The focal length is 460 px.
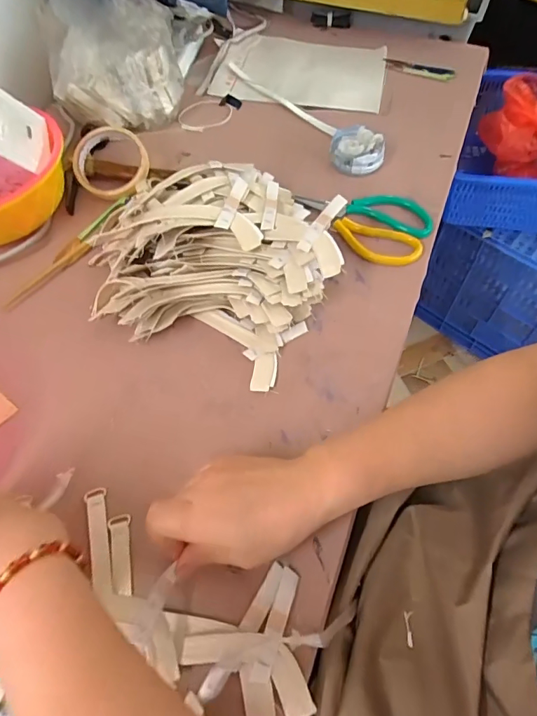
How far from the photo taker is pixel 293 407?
431 millimetres

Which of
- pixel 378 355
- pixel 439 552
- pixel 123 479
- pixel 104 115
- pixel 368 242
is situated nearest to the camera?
pixel 439 552

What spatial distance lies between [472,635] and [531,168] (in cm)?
92.7

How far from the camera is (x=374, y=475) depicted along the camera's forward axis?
0.333m

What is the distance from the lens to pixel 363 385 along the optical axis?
1.443 ft

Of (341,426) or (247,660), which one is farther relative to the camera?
(341,426)

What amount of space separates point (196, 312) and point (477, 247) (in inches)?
30.62

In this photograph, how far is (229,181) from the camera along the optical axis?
47.5cm

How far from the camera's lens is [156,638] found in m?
0.335

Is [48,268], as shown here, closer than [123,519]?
No

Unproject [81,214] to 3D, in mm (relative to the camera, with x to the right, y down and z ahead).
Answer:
(-226, -175, 555)

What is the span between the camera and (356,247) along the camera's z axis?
51.7cm

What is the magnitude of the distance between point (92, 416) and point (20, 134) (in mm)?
302

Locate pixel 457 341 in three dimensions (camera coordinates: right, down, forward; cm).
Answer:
(51.9, -4.7, 123.4)

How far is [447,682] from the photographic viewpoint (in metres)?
0.372

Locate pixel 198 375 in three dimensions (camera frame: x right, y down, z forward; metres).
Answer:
(-0.068, 0.015, 0.457)

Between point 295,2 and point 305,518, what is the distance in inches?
34.02

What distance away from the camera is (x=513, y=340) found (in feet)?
3.464

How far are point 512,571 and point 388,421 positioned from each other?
141 mm

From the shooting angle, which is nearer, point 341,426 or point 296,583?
point 296,583

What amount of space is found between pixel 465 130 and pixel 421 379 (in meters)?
0.686

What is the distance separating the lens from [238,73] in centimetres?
70.1

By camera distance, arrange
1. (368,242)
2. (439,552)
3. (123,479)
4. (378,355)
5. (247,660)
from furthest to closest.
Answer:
(368,242), (378,355), (123,479), (439,552), (247,660)
